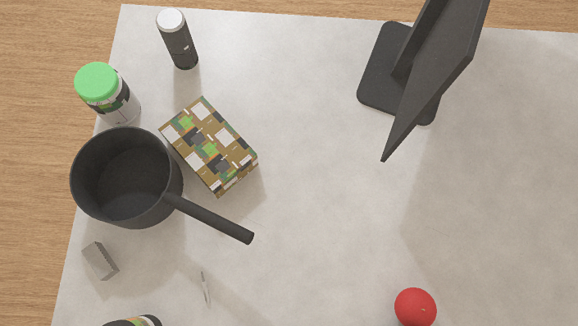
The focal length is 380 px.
(1) So how far away from us is the monitor at (434,46) in this picture?
Solution: ~56.1 cm
(2) What distance is the can at (177,38) from the camera at?
Solution: ~71.1 cm
(3) How far does the camera sit from pixel (88,118)?
Solution: ~152.4 cm
(4) In this photo, does pixel (43,118) lie less than 90 cm from the point the shot was taken from? Write 1 for yes and 0 for no.
Solution: 0
(5) How long would a straight line from pixel (140,318) to the monitor at (434,46) be?
Solution: ~61.3 cm
(6) Depth check: which is nearer the camera, pixel (383,69) or pixel (420,304)?
Solution: pixel (420,304)
